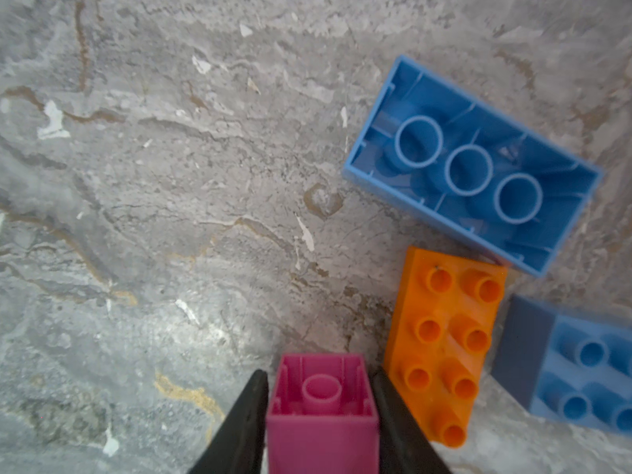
Please determine whether the pink brick at column 322, row 423 is closer to the camera than the orange brick at column 444, row 345. Yes or no?
Yes
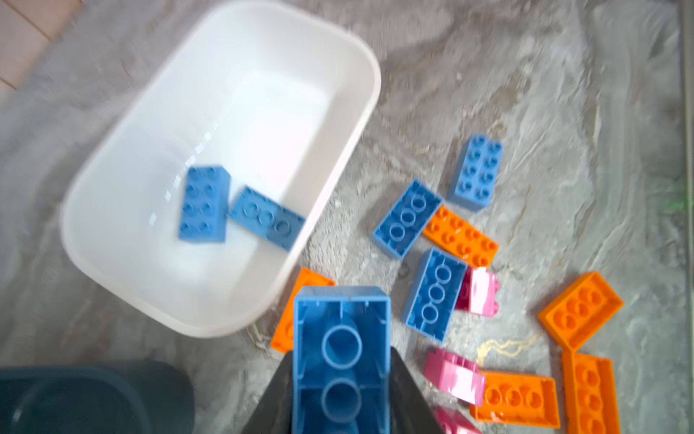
Please determine whether the blue brick at column 341, row 338 is closer to the camera than point column 154, row 127. Yes or no?
Yes
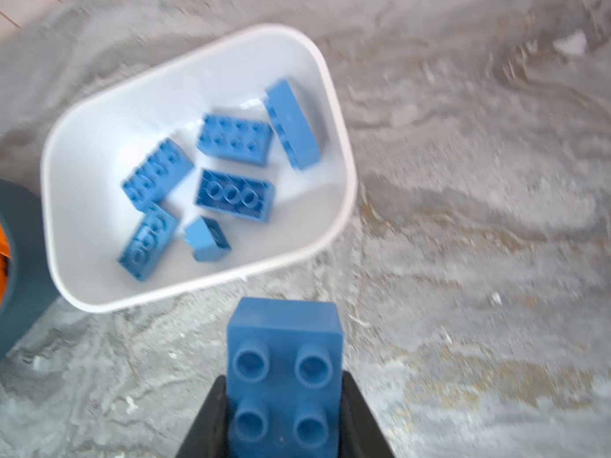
Please determine whether the blue brick at column 285, row 323 is closer to the camera than point column 216, row 150. Yes or no?
Yes
